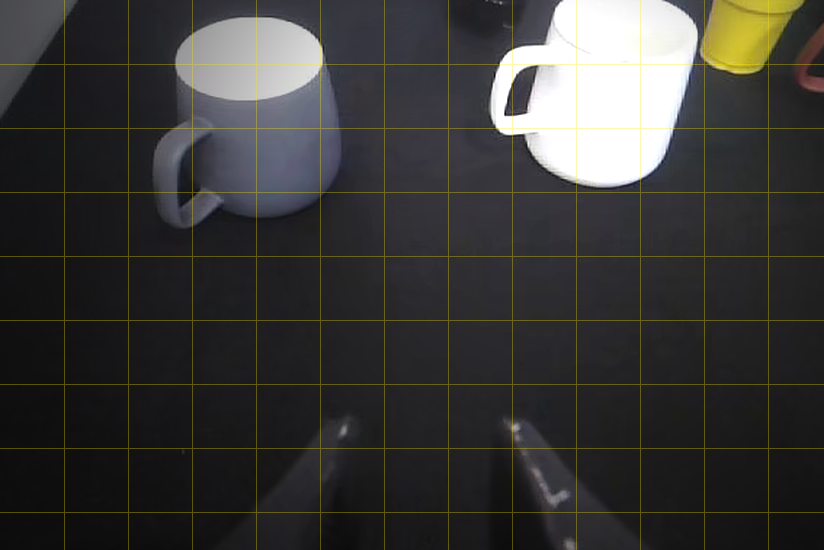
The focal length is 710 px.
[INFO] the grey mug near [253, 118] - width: 8.4 centimetres
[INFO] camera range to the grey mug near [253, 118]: 34.3 centimetres
